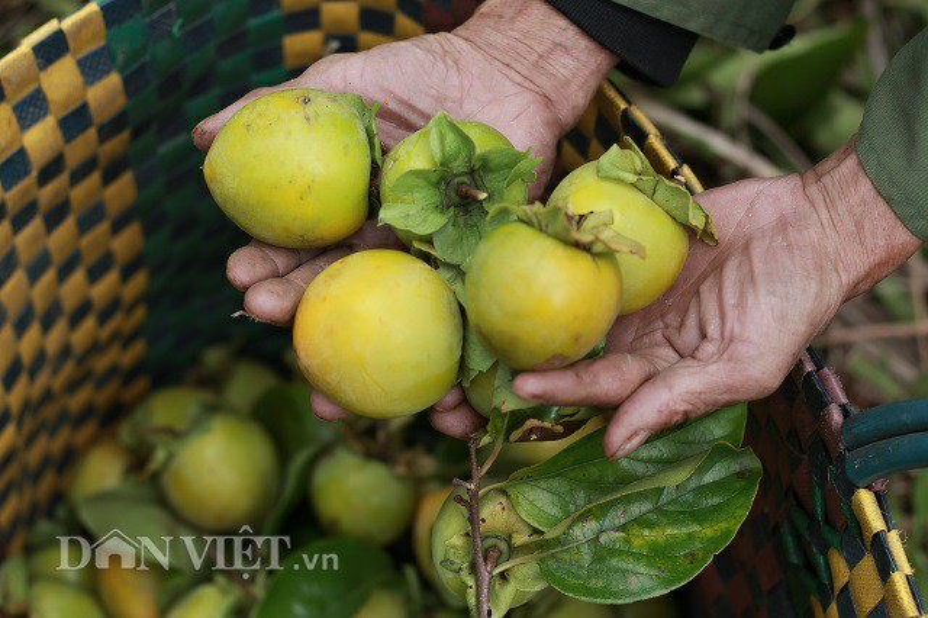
[request] In three-dimensional space, how far apart are the surface at (379, 237) and the green persimmon seen at (295, 167)?
[reply] 64 mm
[request] I want to know how far the green persimmon seen at (295, 167) is from the camera.
[reply] 560 mm
[request] How far is the green leaf seen at (608, 476) from me, looking through this camera?
[reply] 573 mm
[request] what depth is the surface at (493, 290) at
[reply] 512 mm
[request] So how far away from us is the surface at (379, 237) in this picture?
[reply] 613 mm
[request] Could you tell me how far apart the green leaf seen at (608, 476) and the surface at (659, 520) really are?
[reply] 25 mm
[request] Give the depth of the surface at (556, 492) relative to the camera.
[reply] 573 mm
[request] camera to the surface at (659, 520) distance pls
[reply] 566 mm
